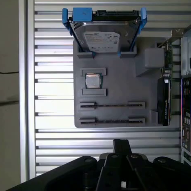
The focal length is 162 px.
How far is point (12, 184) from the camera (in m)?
1.159
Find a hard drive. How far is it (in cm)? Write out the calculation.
Pixel: (103, 34)
Endpoints: (68, 30), (140, 30)
Size in the image = 140 - 68 = 72 px
Real size ≈ 11.0 cm
Depth = focal length × real size / size in the image = 162 × 11.0 / 72 = 24.8 cm
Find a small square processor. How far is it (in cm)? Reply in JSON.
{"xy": [93, 80], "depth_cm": 36.2}
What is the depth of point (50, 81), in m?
0.377
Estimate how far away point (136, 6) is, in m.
0.377
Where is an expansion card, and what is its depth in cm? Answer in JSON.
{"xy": [165, 102], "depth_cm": 30.2}
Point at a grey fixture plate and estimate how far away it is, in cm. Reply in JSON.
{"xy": [117, 82], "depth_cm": 37.0}
